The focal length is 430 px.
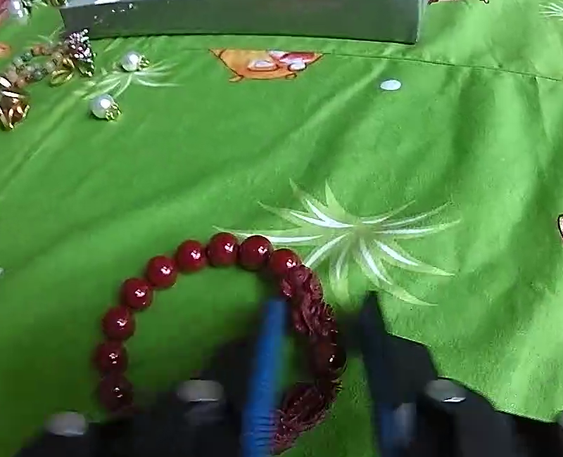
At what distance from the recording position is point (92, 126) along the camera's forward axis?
223 mm

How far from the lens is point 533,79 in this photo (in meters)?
0.20

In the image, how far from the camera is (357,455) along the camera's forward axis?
0.337 feet

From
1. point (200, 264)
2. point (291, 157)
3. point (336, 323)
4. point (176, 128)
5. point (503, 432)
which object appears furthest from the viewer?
point (176, 128)

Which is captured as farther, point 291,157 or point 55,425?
point 291,157

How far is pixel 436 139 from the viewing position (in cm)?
17.6

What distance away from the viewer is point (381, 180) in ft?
0.54

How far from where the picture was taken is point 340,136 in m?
0.18

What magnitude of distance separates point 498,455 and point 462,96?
6.96 inches

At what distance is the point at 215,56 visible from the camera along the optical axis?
0.25 meters

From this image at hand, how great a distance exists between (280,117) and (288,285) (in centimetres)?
9.5

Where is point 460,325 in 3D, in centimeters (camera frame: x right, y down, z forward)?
(5.3, 3.0, 12.1)

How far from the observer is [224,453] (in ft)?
0.23

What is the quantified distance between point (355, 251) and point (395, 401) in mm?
73

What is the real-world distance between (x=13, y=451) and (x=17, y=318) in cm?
5.4

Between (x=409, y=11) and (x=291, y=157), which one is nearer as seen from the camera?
(x=291, y=157)

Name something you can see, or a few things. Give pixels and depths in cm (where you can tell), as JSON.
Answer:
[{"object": "tray", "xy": [243, 10], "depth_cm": 25.1}, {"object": "red bracelet", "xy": [200, 301]}]

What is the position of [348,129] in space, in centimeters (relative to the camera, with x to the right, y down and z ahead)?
(2.9, -4.3, 18.6)
